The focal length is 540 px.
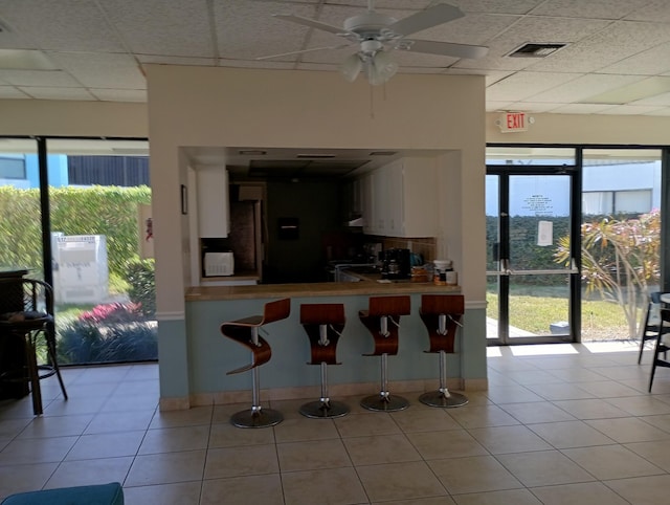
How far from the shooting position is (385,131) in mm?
4562

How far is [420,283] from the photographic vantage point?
16.3ft

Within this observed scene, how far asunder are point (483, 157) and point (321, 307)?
6.39ft

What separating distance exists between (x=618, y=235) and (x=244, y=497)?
558 cm

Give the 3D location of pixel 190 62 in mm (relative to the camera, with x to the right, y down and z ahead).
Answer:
(-1128, -1478, 4164)

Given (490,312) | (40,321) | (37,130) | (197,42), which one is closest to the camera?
(197,42)

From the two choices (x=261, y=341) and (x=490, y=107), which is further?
(x=490, y=107)

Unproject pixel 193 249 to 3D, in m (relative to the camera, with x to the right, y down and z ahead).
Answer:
(-1.40, -0.03, 5.30)

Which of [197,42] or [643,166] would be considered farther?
[643,166]

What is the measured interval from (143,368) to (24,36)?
3.39m

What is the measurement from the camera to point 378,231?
6160mm

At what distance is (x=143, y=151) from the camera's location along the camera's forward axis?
5.77 metres

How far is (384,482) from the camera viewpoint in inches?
123

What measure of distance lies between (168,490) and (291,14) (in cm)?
290

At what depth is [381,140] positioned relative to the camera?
15.0 feet

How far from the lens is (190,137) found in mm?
4297

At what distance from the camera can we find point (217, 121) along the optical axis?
432cm

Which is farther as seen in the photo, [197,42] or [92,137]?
[92,137]

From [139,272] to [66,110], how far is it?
182cm

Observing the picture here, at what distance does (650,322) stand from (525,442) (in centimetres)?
409

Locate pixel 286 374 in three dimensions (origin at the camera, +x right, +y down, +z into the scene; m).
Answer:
(-0.42, 1.05, 4.62)

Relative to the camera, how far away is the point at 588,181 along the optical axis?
256 inches

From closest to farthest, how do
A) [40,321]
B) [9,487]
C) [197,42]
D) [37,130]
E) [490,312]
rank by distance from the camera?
[9,487], [197,42], [40,321], [37,130], [490,312]
